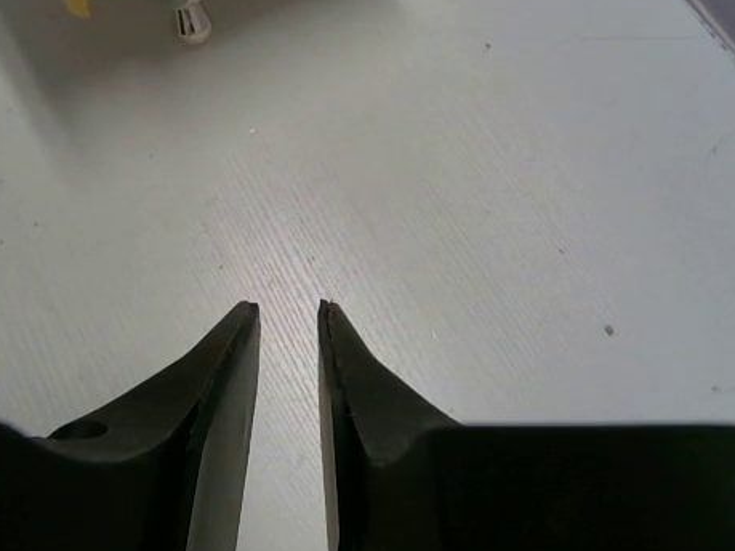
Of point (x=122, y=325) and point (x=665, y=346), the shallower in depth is point (x=122, y=325).
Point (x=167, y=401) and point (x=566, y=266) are 13.9 inches apart.
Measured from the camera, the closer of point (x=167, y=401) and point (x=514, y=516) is point (x=514, y=516).
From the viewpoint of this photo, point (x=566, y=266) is 16.0 inches away.
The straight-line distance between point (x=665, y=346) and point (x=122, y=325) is 12.8 inches.
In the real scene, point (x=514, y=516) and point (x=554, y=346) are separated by 14.6 inches, point to point.
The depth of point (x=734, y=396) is 15.9 inches.
